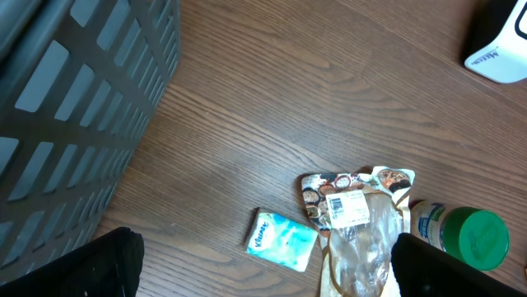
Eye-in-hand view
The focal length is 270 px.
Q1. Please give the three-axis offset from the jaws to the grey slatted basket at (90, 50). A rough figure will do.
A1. Left: 8 centimeters / up: 6 centimeters / forward: 6 centimeters.

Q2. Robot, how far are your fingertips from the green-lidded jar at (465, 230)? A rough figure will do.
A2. 30 centimeters.

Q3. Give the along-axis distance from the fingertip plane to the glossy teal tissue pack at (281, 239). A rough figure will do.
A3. 16 centimeters.

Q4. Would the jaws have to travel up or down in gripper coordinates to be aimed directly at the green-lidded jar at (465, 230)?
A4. Down.

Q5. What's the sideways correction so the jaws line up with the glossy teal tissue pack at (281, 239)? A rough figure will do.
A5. Right: 2 centimeters.

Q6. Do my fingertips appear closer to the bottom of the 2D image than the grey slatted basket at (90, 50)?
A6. Yes.

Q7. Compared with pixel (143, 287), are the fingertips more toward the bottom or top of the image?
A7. Top.

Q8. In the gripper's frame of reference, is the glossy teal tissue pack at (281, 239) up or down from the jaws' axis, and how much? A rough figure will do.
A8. Down: 16 centimeters.

